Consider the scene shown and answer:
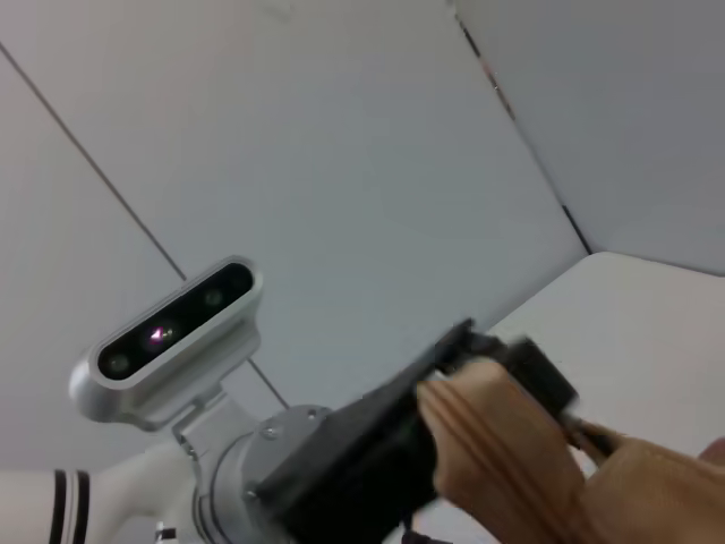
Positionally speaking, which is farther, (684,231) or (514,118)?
(514,118)

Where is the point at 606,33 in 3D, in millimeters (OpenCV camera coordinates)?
(194, -197, 567)

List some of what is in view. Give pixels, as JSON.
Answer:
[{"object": "tan fabric", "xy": [499, 452]}]

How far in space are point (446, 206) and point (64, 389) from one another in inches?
17.97

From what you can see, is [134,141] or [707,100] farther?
[134,141]

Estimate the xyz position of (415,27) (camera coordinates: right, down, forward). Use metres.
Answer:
(0.048, -0.264, 0.741)

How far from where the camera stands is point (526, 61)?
2.300 ft

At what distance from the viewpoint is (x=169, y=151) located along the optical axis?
699 mm

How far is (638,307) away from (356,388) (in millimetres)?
324

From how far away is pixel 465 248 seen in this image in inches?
31.71

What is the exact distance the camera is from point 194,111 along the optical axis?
0.698 m

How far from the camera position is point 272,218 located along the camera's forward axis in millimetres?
740

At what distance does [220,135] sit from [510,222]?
347 millimetres

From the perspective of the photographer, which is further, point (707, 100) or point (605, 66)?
point (605, 66)

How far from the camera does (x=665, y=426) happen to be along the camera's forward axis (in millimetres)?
510

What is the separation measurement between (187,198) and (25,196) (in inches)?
5.93

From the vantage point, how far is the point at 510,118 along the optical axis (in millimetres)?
790

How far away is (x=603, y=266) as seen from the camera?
766 millimetres
